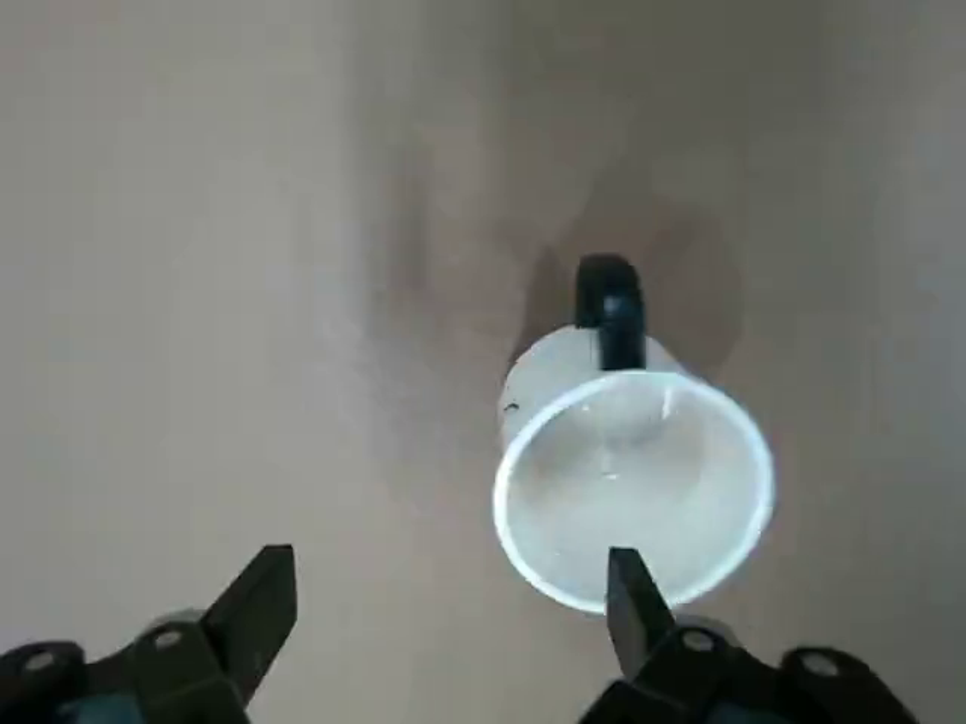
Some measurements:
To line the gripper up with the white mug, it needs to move 7.6 centimeters to the right.
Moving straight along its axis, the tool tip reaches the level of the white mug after 13.0 centimeters.
